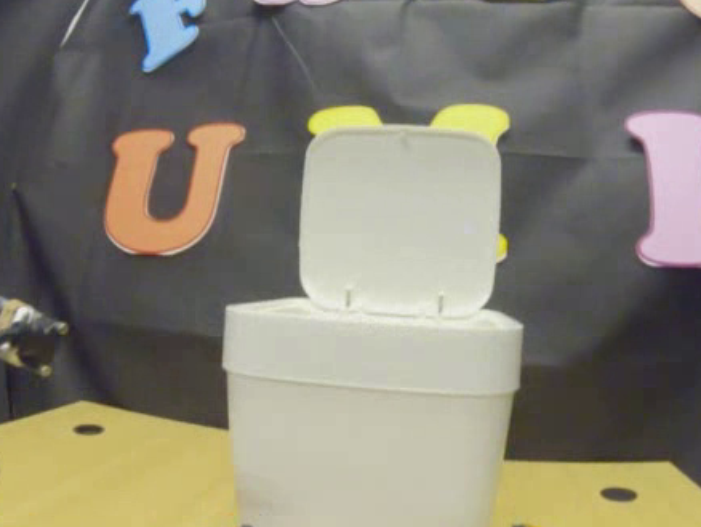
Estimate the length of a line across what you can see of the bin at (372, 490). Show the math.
Real size: about 18.6 cm
Edge pixels: (226, 372), (516, 390)
Size in the image = sqrt((516 - 226)^2 + (390 - 372)^2) = 291 px
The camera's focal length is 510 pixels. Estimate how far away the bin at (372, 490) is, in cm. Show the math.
Distance = focal length * real size / size in the image = 510 * 18.6 / 291 = 32.6 cm
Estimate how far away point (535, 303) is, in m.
0.783
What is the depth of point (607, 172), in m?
0.750
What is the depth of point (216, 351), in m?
0.879
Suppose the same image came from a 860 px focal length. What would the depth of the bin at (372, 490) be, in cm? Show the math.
Distance = focal length * real size / size in the image = 860 * 18.6 / 291 = 55.0 cm
